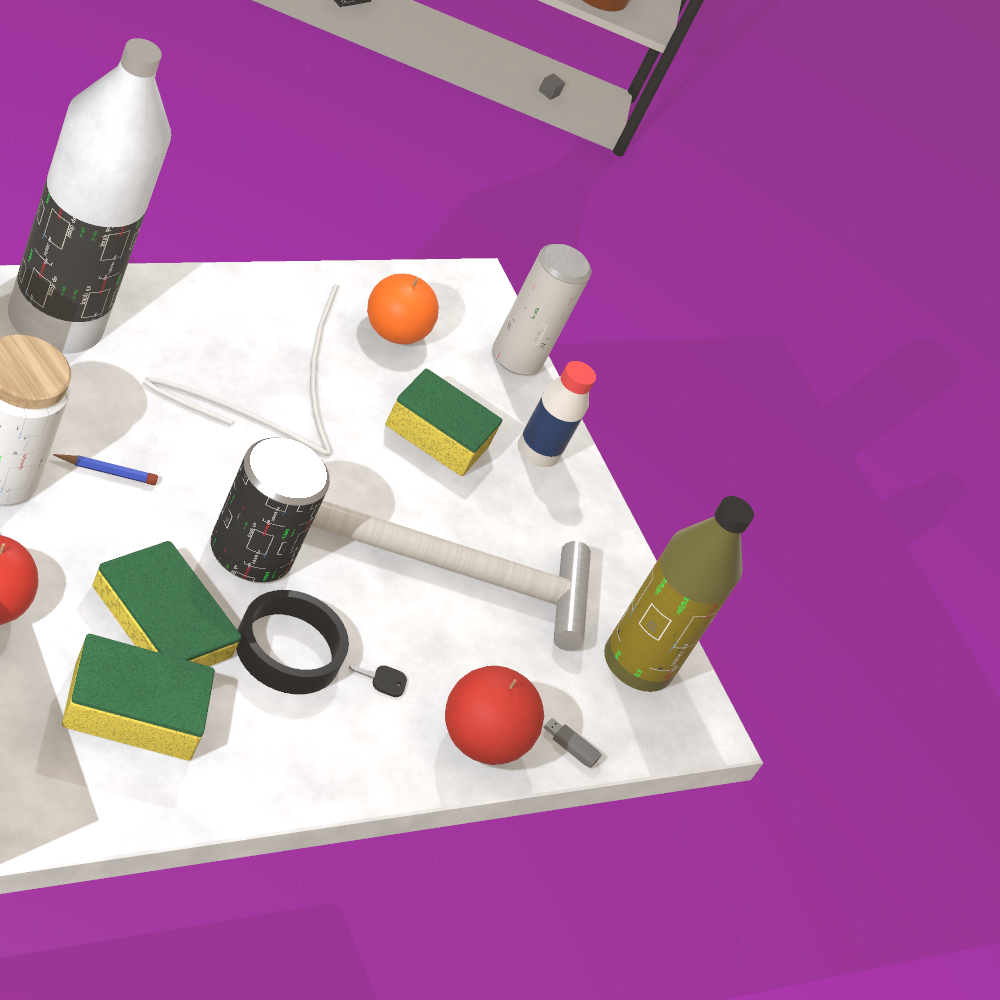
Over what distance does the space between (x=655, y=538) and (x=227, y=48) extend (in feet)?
3.77

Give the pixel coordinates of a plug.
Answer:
(573, 743)

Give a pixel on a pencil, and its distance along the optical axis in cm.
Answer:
(110,468), 205.9 cm

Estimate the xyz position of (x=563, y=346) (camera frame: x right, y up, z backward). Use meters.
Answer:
(0.101, 0.245, -3.843)

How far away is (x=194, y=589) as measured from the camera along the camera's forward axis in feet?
6.48

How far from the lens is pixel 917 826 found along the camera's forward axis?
11.218 ft

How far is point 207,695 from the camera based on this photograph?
189.3 cm

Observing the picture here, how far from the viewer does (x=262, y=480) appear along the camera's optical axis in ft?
6.46

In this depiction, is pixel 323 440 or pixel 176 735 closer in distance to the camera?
pixel 176 735

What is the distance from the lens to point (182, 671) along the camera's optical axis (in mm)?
1900

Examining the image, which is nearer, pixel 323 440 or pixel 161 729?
pixel 161 729

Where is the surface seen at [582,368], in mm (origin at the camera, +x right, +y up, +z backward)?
(76, 121, -2215)

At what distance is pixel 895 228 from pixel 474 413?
2347 mm

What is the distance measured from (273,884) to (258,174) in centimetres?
134.2

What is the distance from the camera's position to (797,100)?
180.23 inches

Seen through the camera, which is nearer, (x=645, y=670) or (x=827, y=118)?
(x=645, y=670)

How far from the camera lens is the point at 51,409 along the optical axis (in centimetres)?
192.9

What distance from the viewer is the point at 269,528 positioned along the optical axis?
1989 mm

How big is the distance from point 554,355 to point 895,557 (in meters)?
0.62
